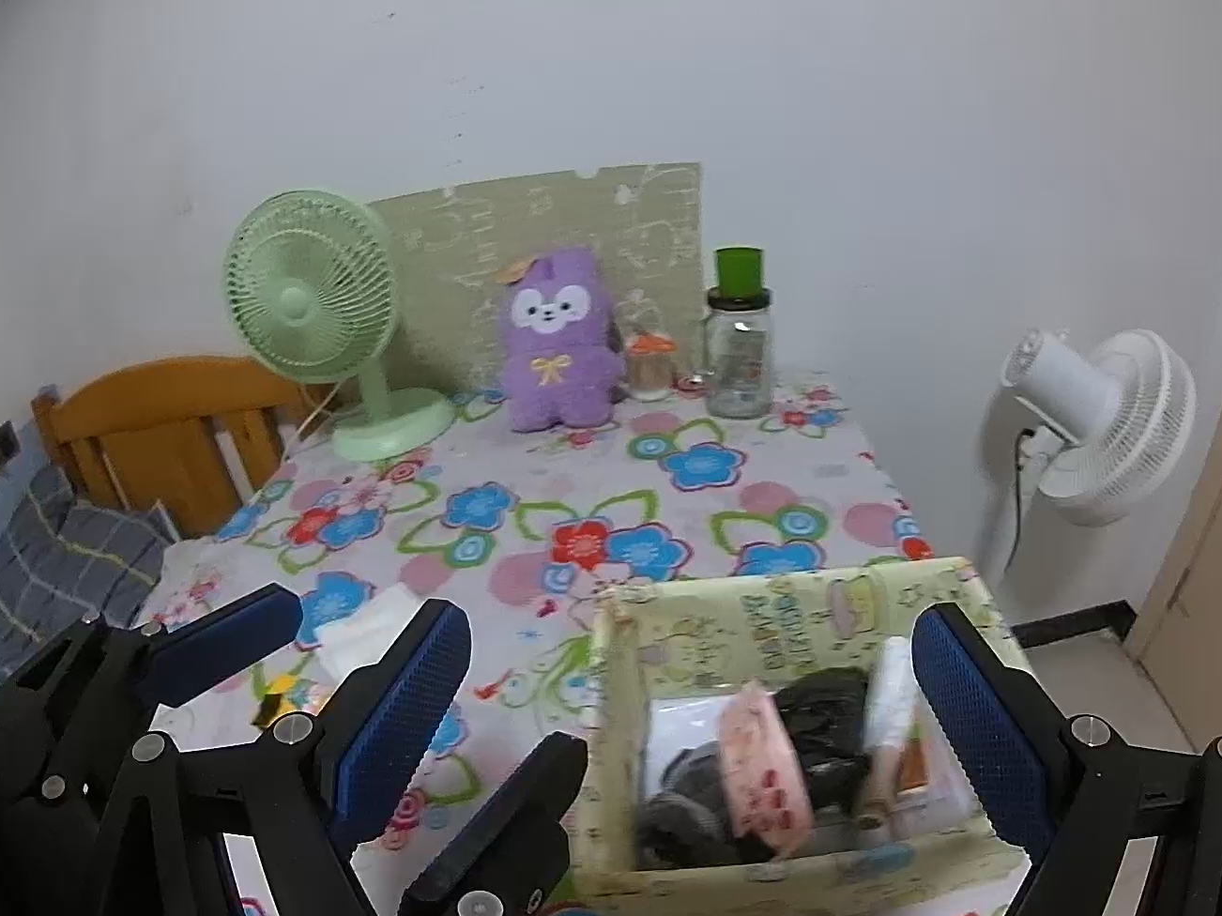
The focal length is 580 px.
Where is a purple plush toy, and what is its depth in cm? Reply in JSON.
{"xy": [561, 370], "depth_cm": 62.4}
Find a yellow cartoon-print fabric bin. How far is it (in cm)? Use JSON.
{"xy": [681, 636], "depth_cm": 28.8}
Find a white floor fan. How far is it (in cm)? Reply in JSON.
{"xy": [1114, 408], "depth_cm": 59.8}
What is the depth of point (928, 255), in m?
0.705
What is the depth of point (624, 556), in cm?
45.0
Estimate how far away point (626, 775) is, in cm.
22.6
